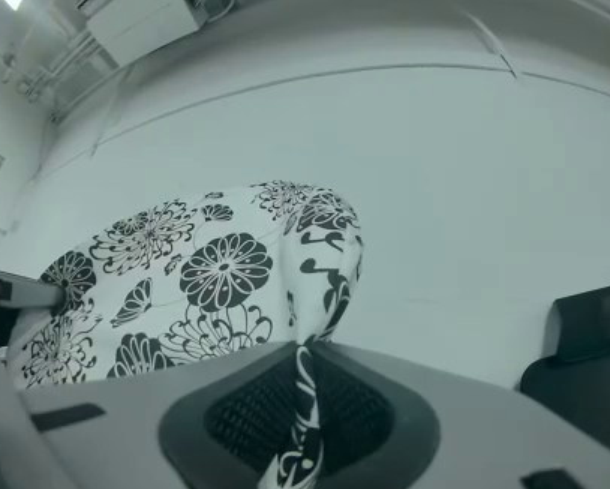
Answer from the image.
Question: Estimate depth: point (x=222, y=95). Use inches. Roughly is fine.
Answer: 16 inches

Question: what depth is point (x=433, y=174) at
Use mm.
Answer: 271 millimeters

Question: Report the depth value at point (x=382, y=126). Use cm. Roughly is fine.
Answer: 31 centimeters

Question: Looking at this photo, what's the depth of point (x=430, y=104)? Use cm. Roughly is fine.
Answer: 30 centimeters

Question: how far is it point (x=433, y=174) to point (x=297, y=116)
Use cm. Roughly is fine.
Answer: 24 centimeters

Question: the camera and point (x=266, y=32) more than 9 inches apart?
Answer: Yes

